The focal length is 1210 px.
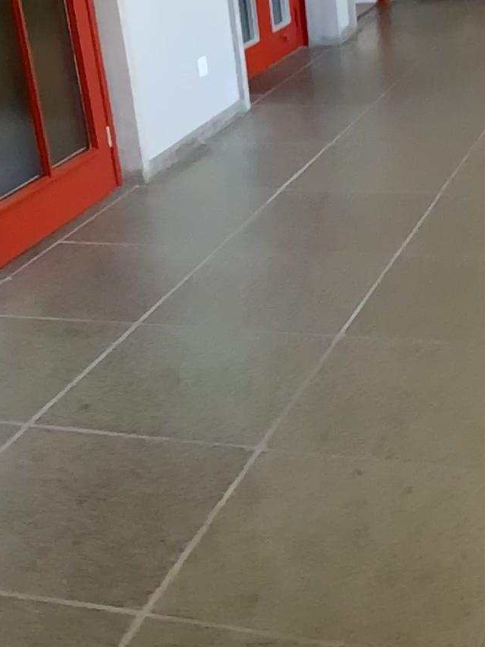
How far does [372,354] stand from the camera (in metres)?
3.50

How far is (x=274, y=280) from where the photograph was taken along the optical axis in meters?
4.12

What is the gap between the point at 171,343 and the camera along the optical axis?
376 centimetres

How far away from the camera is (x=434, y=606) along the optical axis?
245cm

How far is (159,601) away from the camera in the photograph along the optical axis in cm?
259

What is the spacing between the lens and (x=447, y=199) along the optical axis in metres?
4.68
